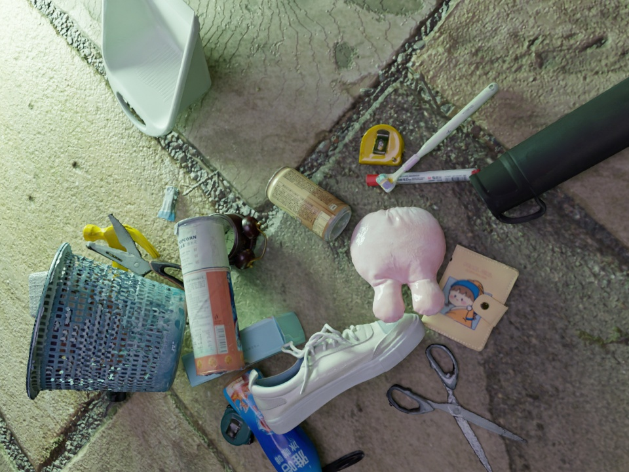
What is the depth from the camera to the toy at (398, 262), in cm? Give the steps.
Edge pixels: (396, 207), (396, 321)
Actual size parallel to the image plane ≈ 14.7 cm
Apparent size = 321 − 207 = 114 px
Focal length ≈ 600 px
Depth = focal length × actual size ÷ apparent size = 600 × 14.7 ÷ 114 = 77.4 cm
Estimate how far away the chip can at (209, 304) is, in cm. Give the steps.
Edge pixels: (203, 215), (226, 371)
Actual size parallel to the image plane ≈ 21.9 cm
Apparent size = √((226 − 203)² + (371 − 215)²) = 158 px
Depth = focal length × actual size ÷ apparent size = 600 × 21.9 ÷ 158 = 83.2 cm
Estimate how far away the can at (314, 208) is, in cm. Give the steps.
Edge pixels: (271, 177), (344, 228)
Actual size parallel to the image plane ≈ 12.6 cm
Apparent size = √((344 − 271)² + (228 − 177)²) = 89 px
Depth = focal length × actual size ÷ apparent size = 600 × 12.6 ÷ 89 = 84.9 cm
